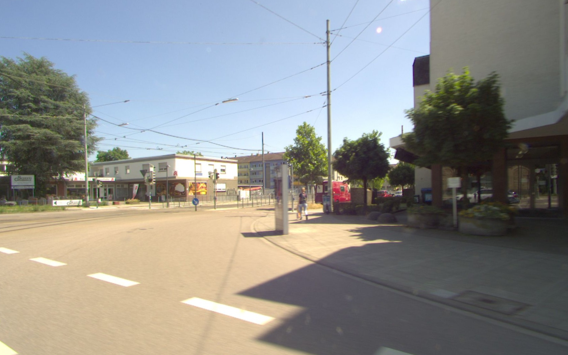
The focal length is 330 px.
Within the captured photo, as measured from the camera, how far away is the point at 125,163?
189ft

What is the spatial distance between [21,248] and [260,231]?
24.0 ft

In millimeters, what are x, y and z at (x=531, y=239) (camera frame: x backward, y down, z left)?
(-8327, 1540, -6356)

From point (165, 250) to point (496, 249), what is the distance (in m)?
8.17

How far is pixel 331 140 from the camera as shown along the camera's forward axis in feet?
71.4

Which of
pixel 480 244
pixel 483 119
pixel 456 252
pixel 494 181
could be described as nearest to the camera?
pixel 456 252

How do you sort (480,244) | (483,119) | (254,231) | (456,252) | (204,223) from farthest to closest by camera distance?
(204,223) > (254,231) > (483,119) > (480,244) > (456,252)

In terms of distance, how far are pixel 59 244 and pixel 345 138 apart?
14.7 meters

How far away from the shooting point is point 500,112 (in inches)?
365

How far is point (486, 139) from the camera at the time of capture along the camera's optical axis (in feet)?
32.1

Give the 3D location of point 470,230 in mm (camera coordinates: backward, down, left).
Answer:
(-9101, 1437, -5225)

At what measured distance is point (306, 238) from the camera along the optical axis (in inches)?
408

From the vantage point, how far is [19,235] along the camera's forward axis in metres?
12.6

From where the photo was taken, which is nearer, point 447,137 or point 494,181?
point 447,137

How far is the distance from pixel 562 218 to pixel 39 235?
20107mm

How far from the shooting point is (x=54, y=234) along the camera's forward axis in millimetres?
12821

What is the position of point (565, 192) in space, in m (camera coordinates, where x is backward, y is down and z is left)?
(-12.62, 0.54, -10.95)

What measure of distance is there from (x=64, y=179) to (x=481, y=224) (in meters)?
49.6

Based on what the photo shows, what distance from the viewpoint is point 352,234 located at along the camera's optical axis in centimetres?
1068

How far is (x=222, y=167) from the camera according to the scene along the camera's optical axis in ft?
193

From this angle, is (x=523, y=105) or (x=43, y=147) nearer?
(x=523, y=105)

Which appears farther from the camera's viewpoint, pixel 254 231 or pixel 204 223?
pixel 204 223

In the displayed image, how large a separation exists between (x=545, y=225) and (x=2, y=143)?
1931 inches
